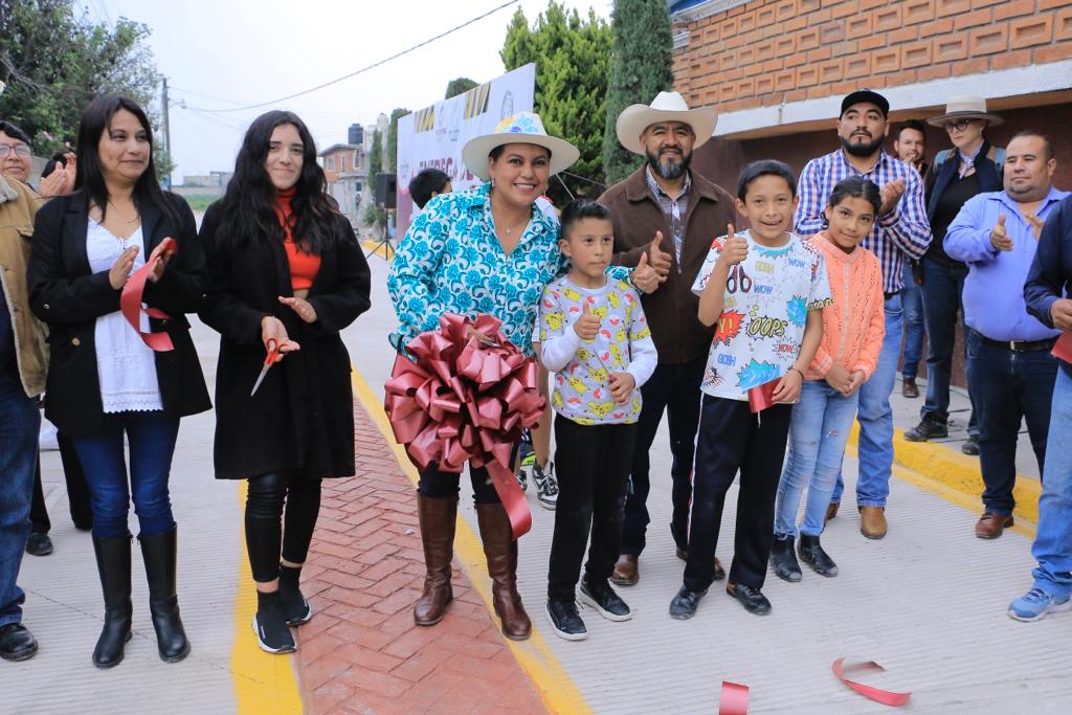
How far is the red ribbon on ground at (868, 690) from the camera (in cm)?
326.2
